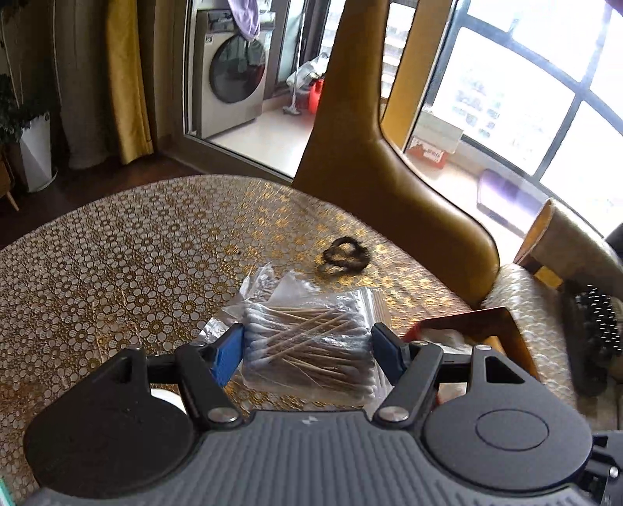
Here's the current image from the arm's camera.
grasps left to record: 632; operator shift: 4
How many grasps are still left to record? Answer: 632 grasps
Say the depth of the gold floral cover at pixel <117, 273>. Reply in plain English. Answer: 33.5 cm or so.
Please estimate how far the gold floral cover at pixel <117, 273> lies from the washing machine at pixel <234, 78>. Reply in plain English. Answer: I get 156.8 cm.
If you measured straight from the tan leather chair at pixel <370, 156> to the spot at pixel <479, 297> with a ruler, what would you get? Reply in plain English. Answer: Close to 44.6 cm.
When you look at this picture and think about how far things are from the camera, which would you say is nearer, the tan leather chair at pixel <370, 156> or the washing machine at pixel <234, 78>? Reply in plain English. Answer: The tan leather chair is closest.
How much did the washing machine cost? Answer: I can't tell its price from a photo.
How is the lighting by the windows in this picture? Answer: Daylight makes the windows very bright, with parts of the view outside washed out.
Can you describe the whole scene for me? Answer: A gripper reaches over a round table with a shiny flower-patterned cover, where a clear bag of cotton swabs sits between its blue-tipped fingers. A brown chair stands on the far side of the table. Behind it are large windows and a front-loading washing machine.
